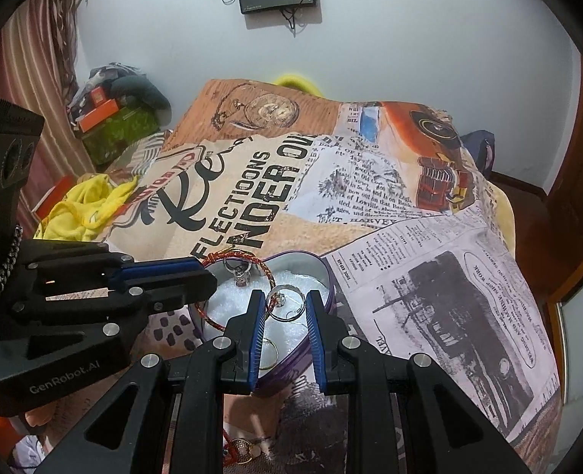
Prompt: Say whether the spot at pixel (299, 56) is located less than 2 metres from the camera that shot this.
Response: yes

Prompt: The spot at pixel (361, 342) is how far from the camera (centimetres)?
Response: 7.8 centimetres

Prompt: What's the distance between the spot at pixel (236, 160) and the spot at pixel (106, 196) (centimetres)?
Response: 50.6 centimetres

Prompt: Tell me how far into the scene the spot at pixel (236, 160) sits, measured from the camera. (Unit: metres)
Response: 0.307 metres

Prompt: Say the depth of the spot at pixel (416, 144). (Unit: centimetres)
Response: 45.6 centimetres

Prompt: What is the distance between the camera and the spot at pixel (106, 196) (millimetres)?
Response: 521 millimetres

